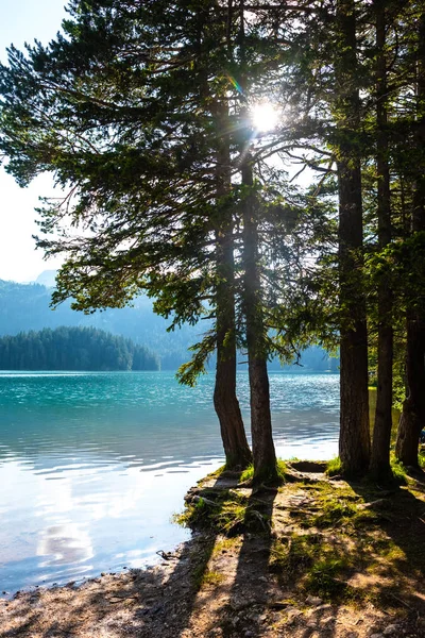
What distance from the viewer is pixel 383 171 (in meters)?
9.88

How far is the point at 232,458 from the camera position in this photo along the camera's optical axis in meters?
13.3

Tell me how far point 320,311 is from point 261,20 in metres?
5.53

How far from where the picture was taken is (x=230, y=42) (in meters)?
8.23

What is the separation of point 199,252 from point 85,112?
364 centimetres

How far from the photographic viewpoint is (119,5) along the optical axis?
953 cm

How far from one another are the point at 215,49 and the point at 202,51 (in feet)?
1.95

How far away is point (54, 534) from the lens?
10281 millimetres

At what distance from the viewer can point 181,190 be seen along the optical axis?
11.1 meters

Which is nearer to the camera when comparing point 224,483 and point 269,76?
point 269,76

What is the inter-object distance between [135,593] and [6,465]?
13.5 metres

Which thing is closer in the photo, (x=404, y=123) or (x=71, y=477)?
(x=404, y=123)

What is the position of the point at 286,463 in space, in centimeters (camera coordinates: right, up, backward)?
(190, -371, -1258)

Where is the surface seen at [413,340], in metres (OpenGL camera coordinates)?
(4.40, -0.48, -10.67)

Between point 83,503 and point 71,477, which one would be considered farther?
point 71,477

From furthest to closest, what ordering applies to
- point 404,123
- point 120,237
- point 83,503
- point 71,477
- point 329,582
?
point 71,477
point 83,503
point 120,237
point 404,123
point 329,582

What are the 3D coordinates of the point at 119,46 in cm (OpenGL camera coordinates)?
(-187, 549, -982)

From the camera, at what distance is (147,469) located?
17.5 m

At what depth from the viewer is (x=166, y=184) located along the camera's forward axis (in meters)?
9.78

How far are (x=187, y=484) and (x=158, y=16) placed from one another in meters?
12.2

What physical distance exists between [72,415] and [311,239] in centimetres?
3119

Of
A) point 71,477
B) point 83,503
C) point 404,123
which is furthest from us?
point 71,477

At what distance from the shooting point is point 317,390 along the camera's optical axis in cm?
7281
